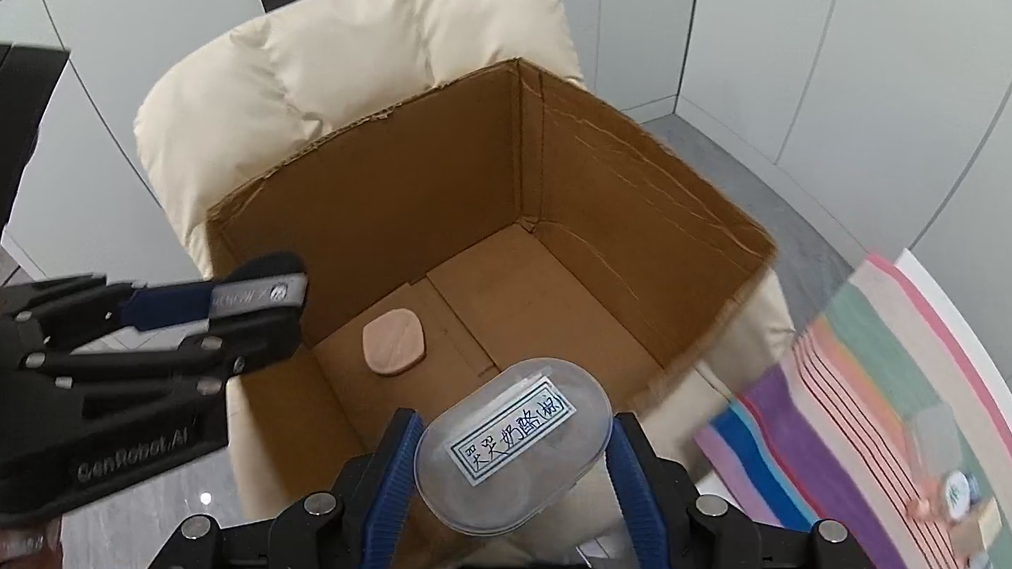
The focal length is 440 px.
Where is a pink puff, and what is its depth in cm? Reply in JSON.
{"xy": [395, 343], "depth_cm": 41.2}
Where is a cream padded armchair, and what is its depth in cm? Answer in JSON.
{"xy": [380, 49], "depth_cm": 39.3}
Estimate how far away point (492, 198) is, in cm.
45.3
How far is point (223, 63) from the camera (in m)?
0.32
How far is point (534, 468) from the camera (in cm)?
10.9
